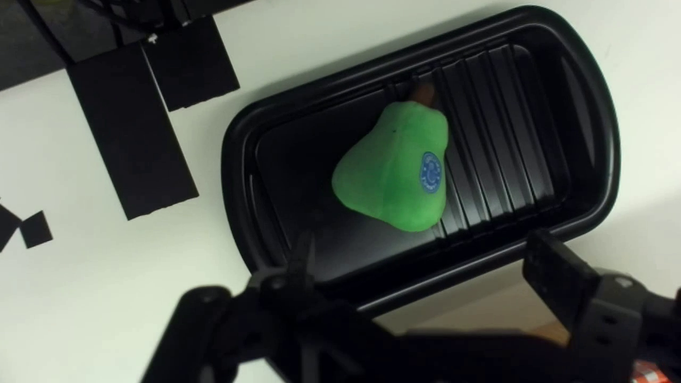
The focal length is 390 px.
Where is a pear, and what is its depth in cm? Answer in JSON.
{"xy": [391, 171], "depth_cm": 21.1}
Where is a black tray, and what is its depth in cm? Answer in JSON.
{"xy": [494, 138], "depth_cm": 27.2}
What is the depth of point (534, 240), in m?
0.152
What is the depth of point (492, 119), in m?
0.271
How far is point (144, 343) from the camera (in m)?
0.278
